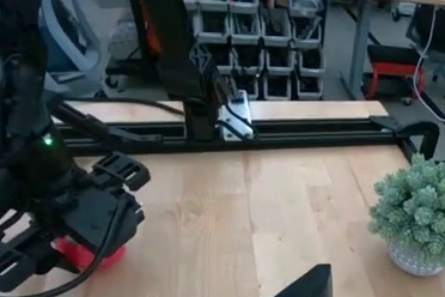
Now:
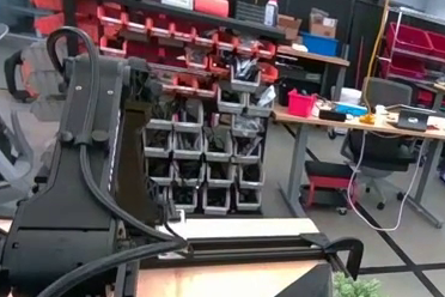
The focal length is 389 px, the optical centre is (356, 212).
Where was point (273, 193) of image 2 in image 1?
[334, 82]
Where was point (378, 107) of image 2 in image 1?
out of view
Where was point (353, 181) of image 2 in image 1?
[420, 67]
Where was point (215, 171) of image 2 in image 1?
[275, 58]
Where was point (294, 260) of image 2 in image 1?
[364, 145]
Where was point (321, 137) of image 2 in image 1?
[384, 19]
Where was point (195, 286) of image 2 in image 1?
[263, 170]
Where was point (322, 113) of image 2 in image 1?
out of view
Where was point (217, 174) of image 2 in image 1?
[276, 61]
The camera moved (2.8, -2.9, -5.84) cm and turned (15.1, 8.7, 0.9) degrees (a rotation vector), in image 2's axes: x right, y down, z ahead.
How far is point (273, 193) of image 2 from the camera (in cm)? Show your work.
In image 1: (334, 82)
Lens distortion: small
With the camera's turn undone = (334, 82) rotated by (-15.1, -8.7, -0.9) degrees = (275, 189)
Parallax in y = 189 - 193 = -4 px, too small to triangulate
Estimated depth ~ 296.2 cm
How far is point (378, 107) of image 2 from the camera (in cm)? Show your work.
In image 1: out of view, so can't triangulate
Estimated depth ~ 288.4 cm
